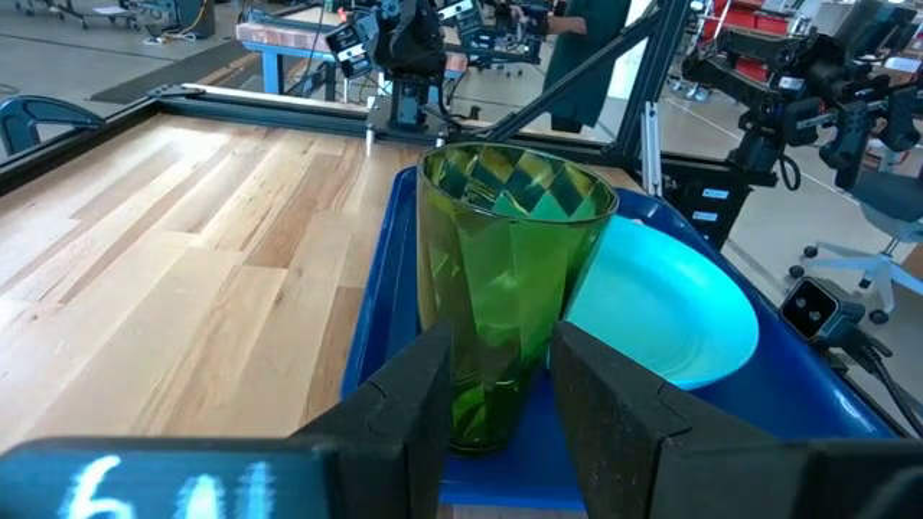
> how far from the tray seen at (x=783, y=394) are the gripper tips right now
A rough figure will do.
35 centimeters
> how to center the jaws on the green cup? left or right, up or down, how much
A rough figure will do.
2 centimeters to the right / 0 centimeters up
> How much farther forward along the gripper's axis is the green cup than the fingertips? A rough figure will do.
14 centimeters
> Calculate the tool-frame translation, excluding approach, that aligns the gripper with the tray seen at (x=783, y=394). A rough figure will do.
23 centimeters to the right / 16 centimeters down
